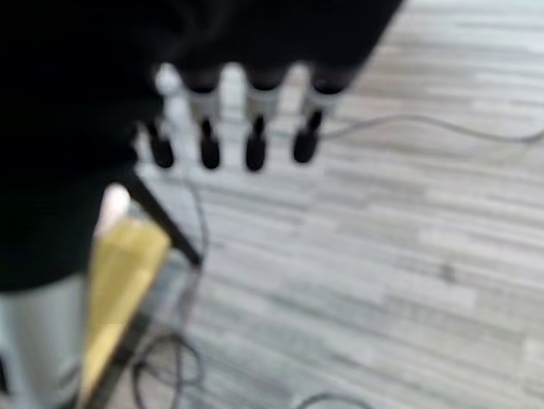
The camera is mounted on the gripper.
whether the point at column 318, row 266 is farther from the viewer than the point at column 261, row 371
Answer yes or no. Yes.
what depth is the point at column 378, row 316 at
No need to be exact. Roughly 60cm.
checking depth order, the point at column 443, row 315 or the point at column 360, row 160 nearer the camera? The point at column 443, row 315.
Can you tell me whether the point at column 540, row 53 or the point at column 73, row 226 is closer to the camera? The point at column 73, row 226.
